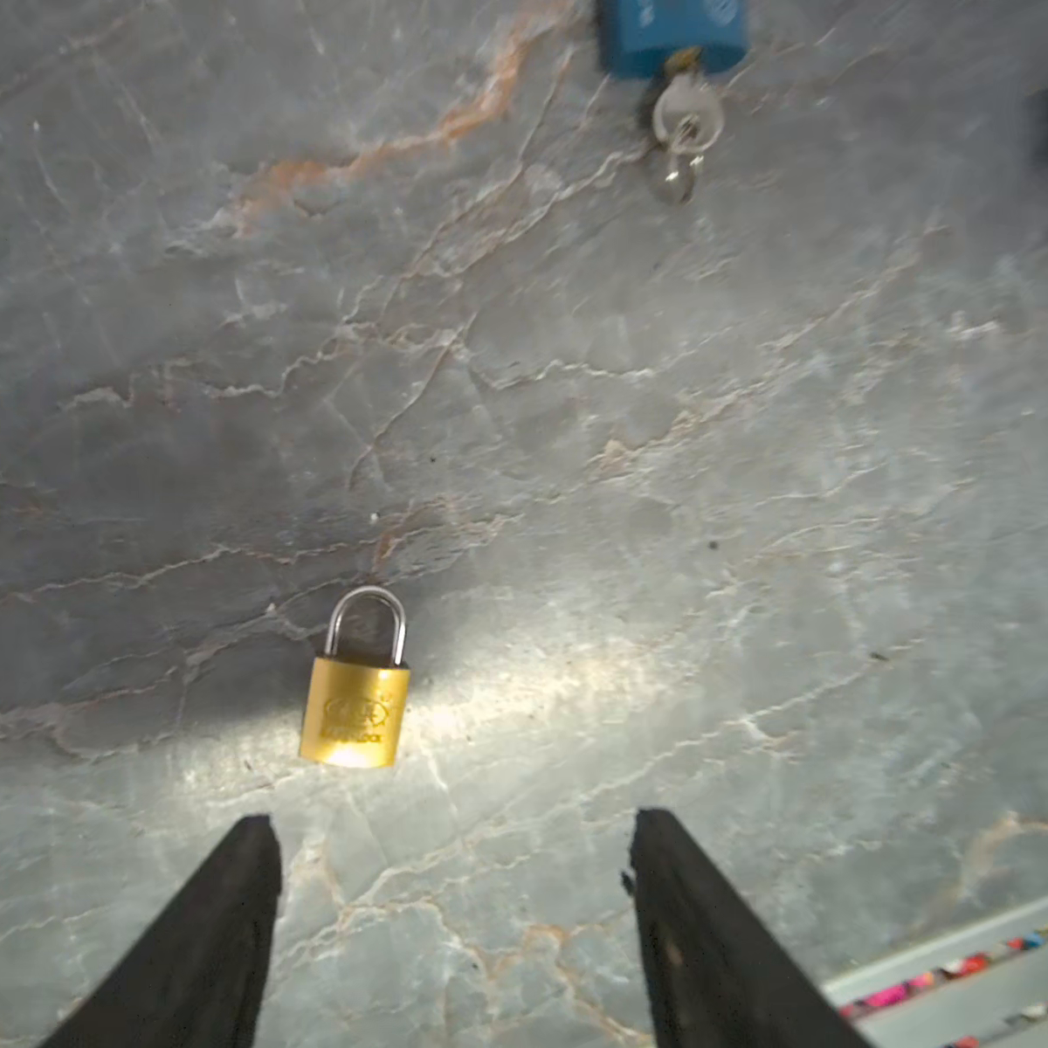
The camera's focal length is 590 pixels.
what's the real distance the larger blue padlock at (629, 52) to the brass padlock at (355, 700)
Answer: About 6.6 inches.
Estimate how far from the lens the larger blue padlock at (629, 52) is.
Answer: About 5.8 inches.
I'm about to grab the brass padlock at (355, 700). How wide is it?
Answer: About 0.9 inches.
